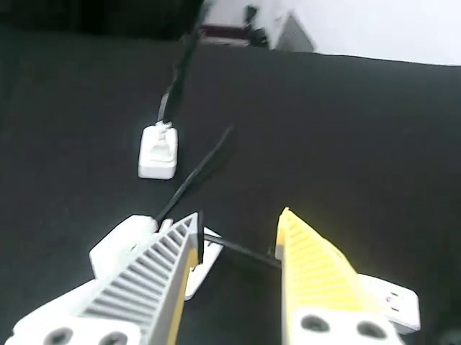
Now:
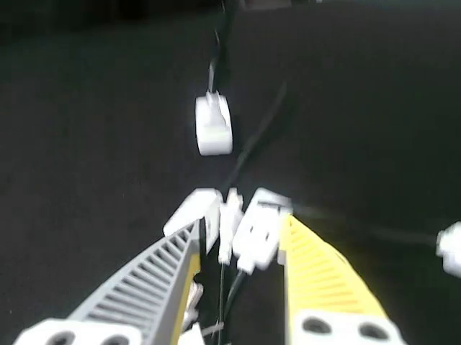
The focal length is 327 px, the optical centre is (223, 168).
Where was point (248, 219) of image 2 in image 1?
hidden
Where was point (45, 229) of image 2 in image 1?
out of view
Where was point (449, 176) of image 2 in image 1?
[356, 246]
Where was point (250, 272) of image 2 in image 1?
hidden
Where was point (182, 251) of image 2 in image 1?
on the gripper
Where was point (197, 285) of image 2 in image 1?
hidden
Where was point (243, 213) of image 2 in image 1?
hidden
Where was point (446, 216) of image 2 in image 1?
hidden
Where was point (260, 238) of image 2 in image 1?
hidden
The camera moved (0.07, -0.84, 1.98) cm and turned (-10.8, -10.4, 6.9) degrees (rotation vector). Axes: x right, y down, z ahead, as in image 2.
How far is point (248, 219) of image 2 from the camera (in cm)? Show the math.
In image 1: hidden, so can't triangulate
Depth by eye: about 22.8 cm
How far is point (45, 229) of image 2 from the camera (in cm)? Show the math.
In image 1: out of view, so can't triangulate
Depth by eye: about 24.2 cm
